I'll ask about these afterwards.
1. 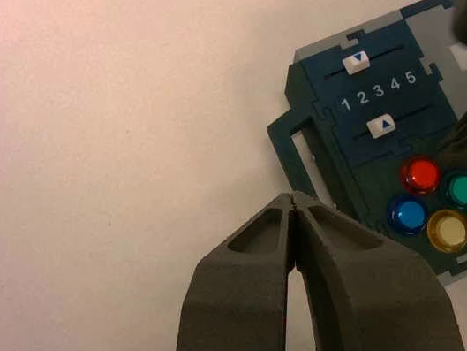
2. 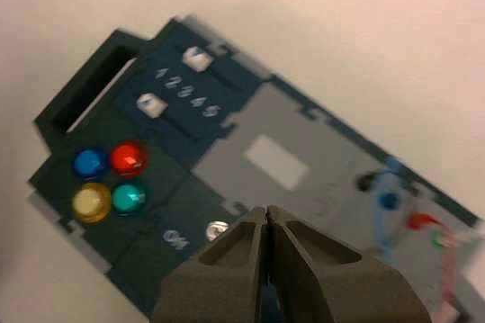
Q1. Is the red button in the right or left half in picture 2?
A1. Left

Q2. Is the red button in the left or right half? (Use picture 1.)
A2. Right

